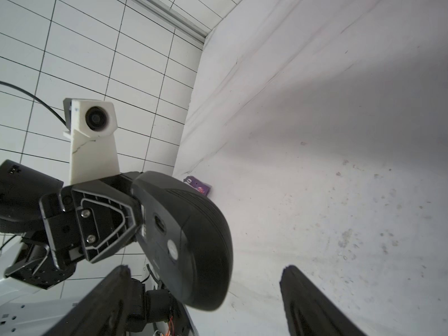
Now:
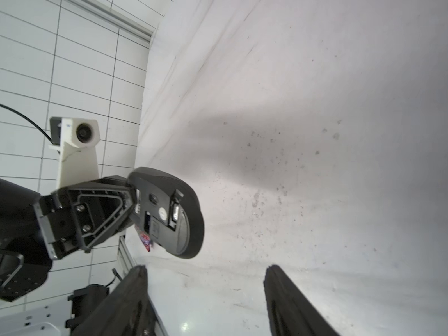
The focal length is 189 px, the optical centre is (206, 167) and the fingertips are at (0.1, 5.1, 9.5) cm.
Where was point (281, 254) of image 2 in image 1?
[382, 313]
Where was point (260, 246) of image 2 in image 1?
[348, 294]
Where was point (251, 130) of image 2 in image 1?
[343, 158]
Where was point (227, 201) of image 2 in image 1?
[299, 230]
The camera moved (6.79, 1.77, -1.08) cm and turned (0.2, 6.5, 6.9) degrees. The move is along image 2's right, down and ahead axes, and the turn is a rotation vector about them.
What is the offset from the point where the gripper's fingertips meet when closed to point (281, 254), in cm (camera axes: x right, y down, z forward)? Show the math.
Same point in image 1: (382, 313)
Lens distortion: small
Corrected for the turn = (382, 313) rotated by (-0.2, -6.5, -6.9) degrees = (360, 281)
Shift in x = 360 - 281 = 79 px
Pixels from centre = 360 - 206 = 154 px
Depth = (focal length * move right - pixels from centre * move ahead) / shift = (189 * 6.79 - 154 * (-1.08)) / 79 = (1283.31 - (-166.32)) / 79 = 1449.63 / 79 = 18.3 cm
Right of the camera ~ 7.3 cm
Down from the camera ~ 7.9 cm
From the fingertips = (right, down, depth) - fingertips = (7.3, 7.9, 18.3) - (0.1, 5.1, 9.5) = (7.2, 2.8, 8.8) cm
Between the fingers? no
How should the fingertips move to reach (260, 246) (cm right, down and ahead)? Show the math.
Same point in image 1: (348, 294)
Lens distortion: small
Corrected for the turn = (348, 294) rotated by (-0.2, -6.5, -6.9) degrees = (330, 270)
Shift in x = 330 - 260 = 70 px
Pixels from centre = 330 - 206 = 124 px
Depth = (focal length * move right - pixels from centre * move ahead) / shift = (189 * 6.79 - 124 * (-1.08)) / 70 = (1283.31 - (-133.92)) / 70 = 1417.23 / 70 = 20.2 cm
Right of the camera ~ 5.8 cm
Down from the camera ~ 7.8 cm
From the fingertips = (right, down, depth) - fingertips = (5.8, 7.8, 20.2) - (0.1, 5.1, 9.5) = (5.7, 2.7, 10.7) cm
Between the fingers? no
